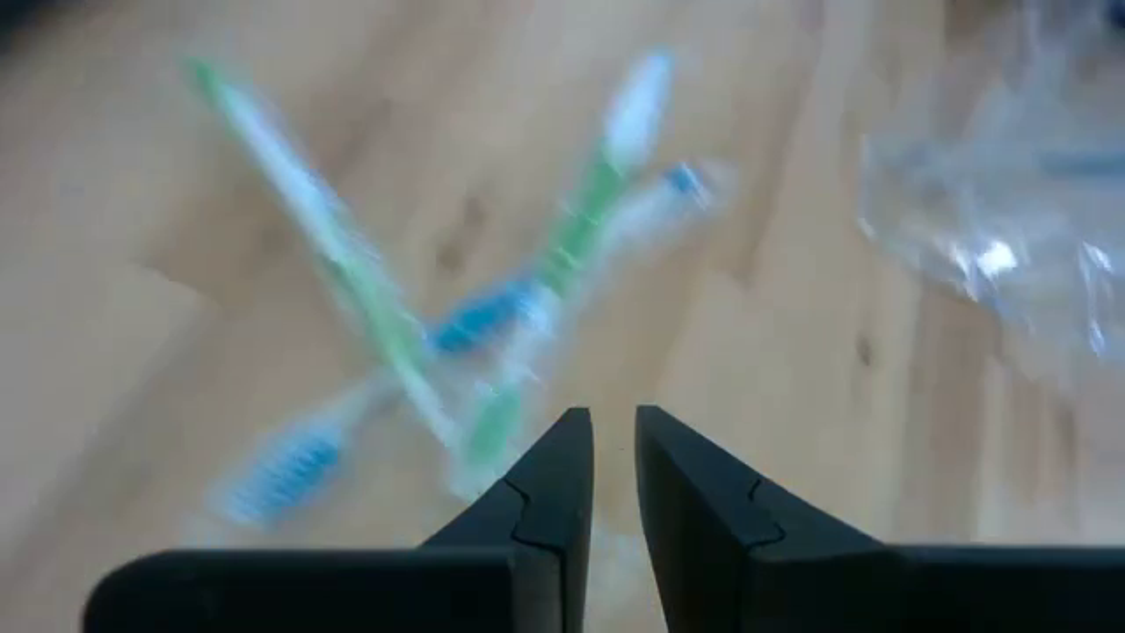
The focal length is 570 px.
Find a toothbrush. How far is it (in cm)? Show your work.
Position in the image: (357, 280)
Edge pixels: (229, 81), (457, 432)
Apparent span = sqrt((457 - 229)^2 + (432 - 81)^2) = 419 px
Actual span: about 12.4 cm
Depth = focal length * actual span / apparent span = 570 * 12.4 / 419 = 16.9 cm
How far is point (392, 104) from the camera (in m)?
0.199
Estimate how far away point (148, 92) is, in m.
0.176
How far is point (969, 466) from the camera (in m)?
0.213
